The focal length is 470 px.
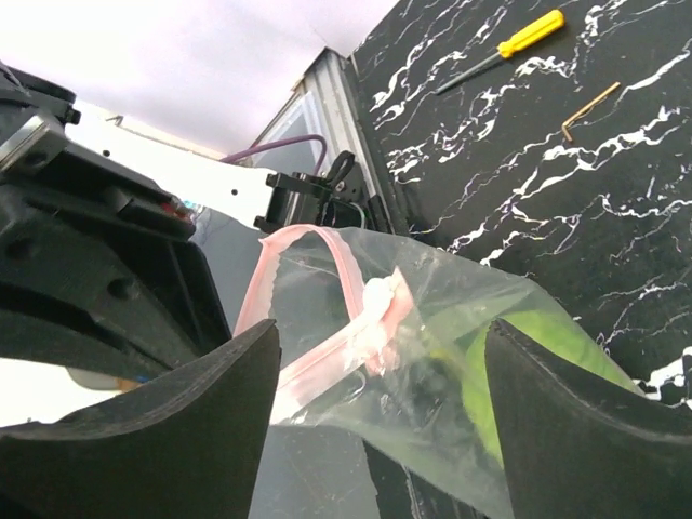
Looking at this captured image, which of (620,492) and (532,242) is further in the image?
(532,242)

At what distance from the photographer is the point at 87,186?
0.173m

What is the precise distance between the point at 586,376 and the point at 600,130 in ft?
1.267

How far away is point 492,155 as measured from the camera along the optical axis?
19.11 inches

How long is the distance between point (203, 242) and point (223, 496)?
2.976 ft

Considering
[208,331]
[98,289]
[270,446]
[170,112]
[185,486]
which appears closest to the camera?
[185,486]

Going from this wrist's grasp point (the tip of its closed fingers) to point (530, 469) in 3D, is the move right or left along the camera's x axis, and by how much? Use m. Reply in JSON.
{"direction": "right", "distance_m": 0.028}

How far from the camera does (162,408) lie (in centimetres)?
8.0

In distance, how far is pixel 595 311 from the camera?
1.239 feet

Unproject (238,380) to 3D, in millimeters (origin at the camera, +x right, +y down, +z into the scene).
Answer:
(-24, 27, 108)

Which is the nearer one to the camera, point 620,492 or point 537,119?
point 620,492

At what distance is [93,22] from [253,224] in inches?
15.22

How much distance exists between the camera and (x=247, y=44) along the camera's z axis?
2.364ft

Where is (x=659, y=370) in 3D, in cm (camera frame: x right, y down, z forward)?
(23.8, 8.4, 33.4)

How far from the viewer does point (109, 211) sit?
6.80 inches

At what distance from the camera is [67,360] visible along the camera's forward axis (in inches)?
6.54

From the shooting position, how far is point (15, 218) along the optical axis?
13.2cm

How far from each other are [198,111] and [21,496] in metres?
0.833

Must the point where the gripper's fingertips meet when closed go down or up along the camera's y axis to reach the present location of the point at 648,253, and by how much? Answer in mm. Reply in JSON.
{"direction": "up", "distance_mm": 25}

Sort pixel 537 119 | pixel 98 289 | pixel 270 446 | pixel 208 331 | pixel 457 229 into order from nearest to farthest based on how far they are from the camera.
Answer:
pixel 98 289 < pixel 208 331 < pixel 537 119 < pixel 457 229 < pixel 270 446

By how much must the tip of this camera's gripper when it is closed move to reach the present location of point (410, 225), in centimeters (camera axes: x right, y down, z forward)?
(6.6, -6.1, 40.9)

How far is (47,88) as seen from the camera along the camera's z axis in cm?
44.0

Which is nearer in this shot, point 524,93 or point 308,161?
point 524,93

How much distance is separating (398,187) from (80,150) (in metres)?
0.451

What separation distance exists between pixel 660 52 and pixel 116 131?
497 mm

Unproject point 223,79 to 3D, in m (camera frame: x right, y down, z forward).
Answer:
(-0.193, -0.286, 0.765)

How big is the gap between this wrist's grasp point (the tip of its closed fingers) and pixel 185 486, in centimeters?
8.0
